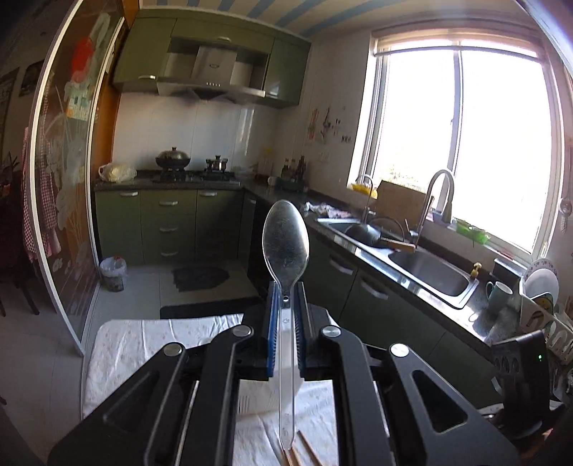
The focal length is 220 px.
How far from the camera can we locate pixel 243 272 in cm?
204.9

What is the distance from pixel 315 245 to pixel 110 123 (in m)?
2.078

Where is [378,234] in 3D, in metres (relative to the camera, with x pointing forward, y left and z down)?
(1.015, -0.458, -0.003)

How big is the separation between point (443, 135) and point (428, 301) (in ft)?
3.589

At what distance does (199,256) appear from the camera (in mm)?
1903

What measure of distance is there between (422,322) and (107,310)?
1.835 m

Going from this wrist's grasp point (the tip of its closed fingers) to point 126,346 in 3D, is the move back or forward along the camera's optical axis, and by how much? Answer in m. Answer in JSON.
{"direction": "forward", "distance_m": 0.201}

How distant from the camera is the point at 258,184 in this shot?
1987 mm

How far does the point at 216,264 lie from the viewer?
2039 mm

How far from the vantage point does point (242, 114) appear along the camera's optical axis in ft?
6.832

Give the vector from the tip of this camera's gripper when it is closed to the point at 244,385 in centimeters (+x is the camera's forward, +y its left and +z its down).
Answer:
(9.4, 5.0, 15.3)

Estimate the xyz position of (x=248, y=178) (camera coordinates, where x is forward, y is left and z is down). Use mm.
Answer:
(2200, 376, -578)

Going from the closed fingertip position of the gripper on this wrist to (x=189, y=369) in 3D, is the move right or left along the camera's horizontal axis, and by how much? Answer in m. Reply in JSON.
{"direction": "left", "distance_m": 0.034}

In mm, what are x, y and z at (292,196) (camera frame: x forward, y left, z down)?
(1713, -61, -300)

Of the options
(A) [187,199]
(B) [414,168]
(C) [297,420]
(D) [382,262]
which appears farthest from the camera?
(A) [187,199]

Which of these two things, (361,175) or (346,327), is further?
(361,175)

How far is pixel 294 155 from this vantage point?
6.905 feet

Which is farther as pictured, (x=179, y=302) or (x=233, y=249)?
(x=233, y=249)

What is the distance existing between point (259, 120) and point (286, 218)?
95.82 inches

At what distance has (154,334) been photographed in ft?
1.279

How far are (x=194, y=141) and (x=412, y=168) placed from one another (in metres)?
1.973

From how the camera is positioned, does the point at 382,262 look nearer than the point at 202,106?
Yes

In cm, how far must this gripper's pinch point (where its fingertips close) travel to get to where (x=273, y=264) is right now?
1.8

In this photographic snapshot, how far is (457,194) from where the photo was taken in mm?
971

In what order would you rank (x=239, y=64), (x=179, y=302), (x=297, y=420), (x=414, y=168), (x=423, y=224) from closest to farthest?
(x=297, y=420)
(x=423, y=224)
(x=414, y=168)
(x=179, y=302)
(x=239, y=64)

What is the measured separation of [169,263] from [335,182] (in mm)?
1591

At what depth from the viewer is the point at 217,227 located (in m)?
1.869
